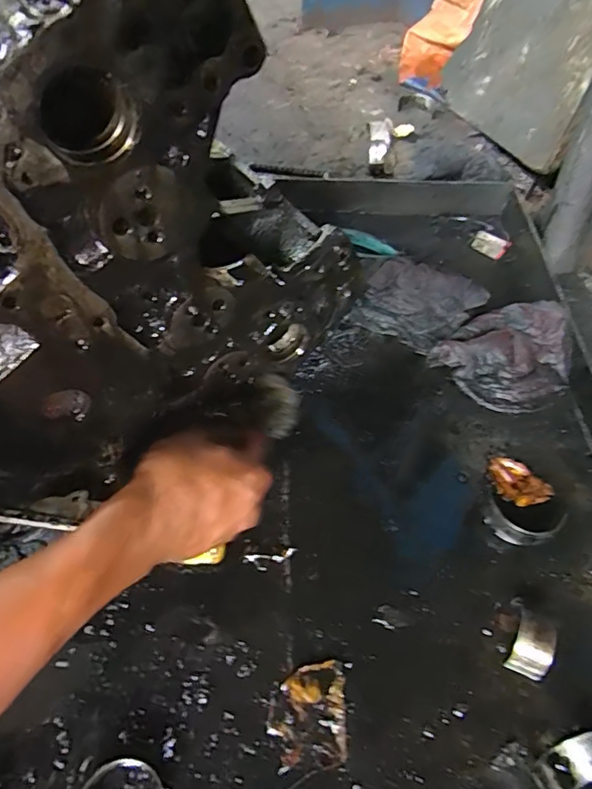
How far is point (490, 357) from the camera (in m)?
0.555
